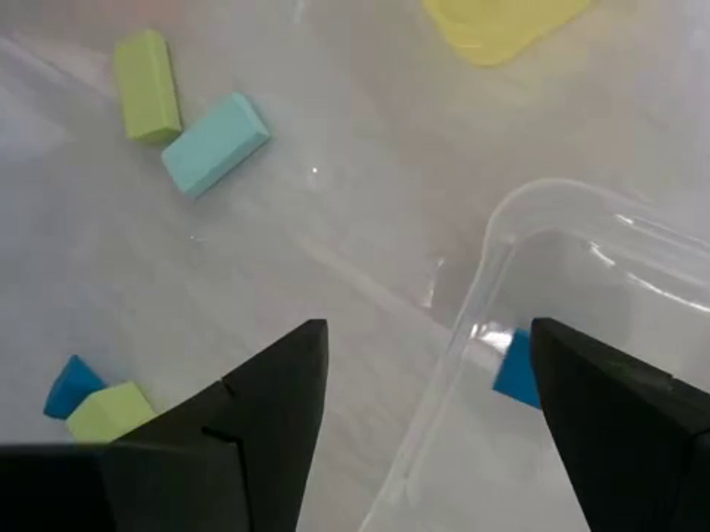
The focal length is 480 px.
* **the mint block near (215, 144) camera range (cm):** 28.0
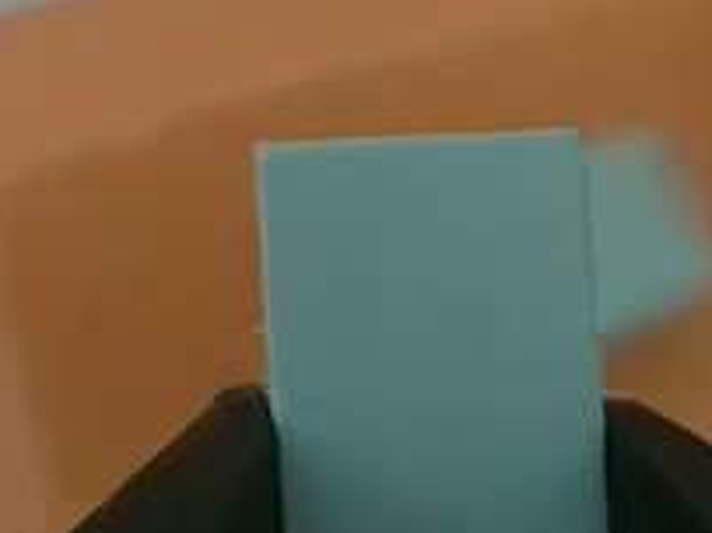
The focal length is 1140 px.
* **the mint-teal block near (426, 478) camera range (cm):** 9.5
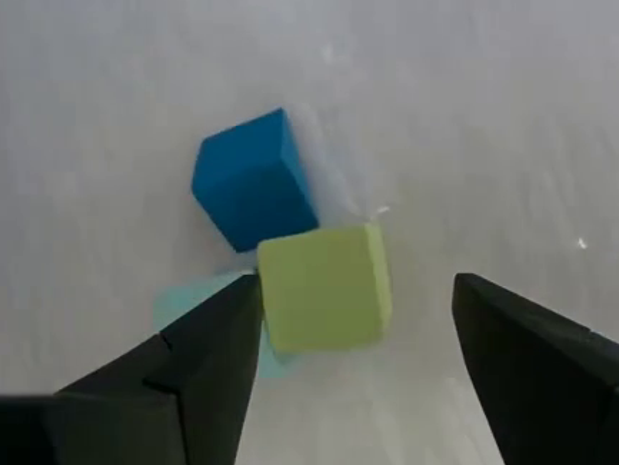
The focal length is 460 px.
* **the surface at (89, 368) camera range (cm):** 17.3
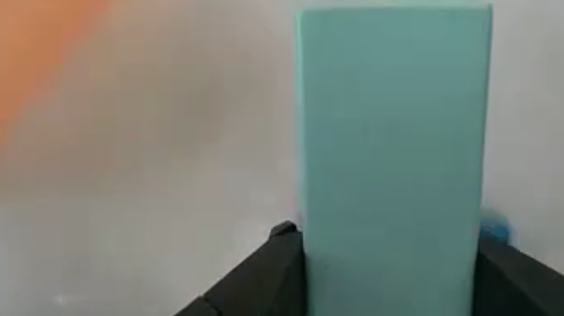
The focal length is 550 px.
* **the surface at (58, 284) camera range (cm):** 27.9
